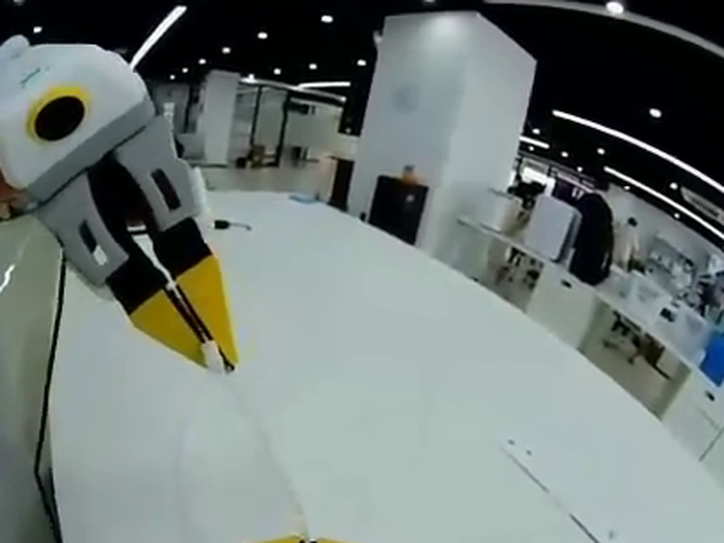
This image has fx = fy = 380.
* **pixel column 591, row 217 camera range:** 2.48 m
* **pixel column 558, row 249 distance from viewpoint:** 2.45 m
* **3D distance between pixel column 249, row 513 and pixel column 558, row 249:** 2.67 m
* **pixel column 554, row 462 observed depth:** 0.50 m
